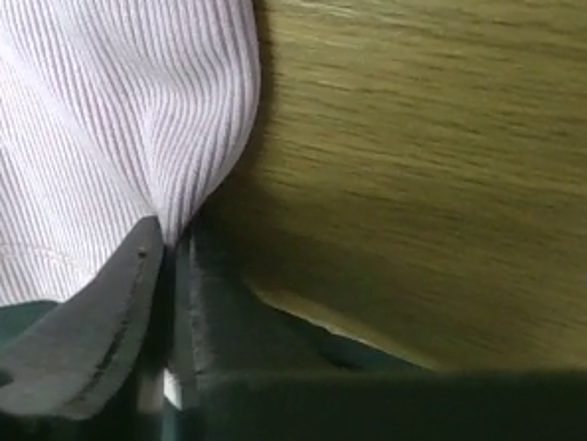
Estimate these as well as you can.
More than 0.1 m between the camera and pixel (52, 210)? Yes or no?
Yes
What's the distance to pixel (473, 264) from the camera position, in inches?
4.7 in.
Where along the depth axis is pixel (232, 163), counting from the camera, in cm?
Its depth is about 12.7 cm.
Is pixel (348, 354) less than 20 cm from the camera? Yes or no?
Yes
